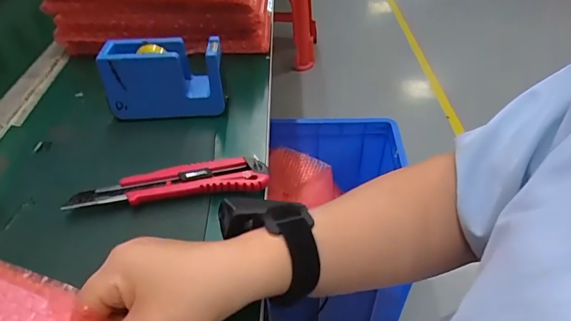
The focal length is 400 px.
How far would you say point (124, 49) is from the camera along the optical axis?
44.0 centimetres

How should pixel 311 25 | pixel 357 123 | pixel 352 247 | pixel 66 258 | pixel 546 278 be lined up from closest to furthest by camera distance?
1. pixel 546 278
2. pixel 352 247
3. pixel 66 258
4. pixel 357 123
5. pixel 311 25

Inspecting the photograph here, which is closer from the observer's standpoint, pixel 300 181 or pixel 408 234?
pixel 408 234

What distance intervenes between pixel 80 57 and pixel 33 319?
1.380 feet

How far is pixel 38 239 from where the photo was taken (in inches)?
13.97

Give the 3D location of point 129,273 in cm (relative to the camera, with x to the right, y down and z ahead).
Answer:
(-9.3, 6.7, 23.9)

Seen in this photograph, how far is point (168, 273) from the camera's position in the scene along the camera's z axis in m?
0.241

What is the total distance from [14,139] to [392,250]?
1.380 feet

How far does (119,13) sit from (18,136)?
0.209 m

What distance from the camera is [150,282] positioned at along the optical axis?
0.239 meters

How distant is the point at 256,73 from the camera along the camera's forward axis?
56.4cm

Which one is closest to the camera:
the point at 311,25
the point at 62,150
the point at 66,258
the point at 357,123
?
the point at 66,258

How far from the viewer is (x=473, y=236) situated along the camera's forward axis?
0.291m

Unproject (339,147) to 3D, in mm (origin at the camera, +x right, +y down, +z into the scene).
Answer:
(150, -35, 1130)

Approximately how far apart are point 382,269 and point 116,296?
0.620 feet

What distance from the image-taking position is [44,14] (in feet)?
1.776

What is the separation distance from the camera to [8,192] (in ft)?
1.275

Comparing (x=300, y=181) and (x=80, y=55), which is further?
(x=300, y=181)

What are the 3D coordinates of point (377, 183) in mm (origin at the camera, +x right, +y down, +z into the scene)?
(76, 19, 333)

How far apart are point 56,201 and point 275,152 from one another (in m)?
0.744

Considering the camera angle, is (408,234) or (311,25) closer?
(408,234)

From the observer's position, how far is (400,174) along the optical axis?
34.1 cm

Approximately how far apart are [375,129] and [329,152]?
0.470 ft
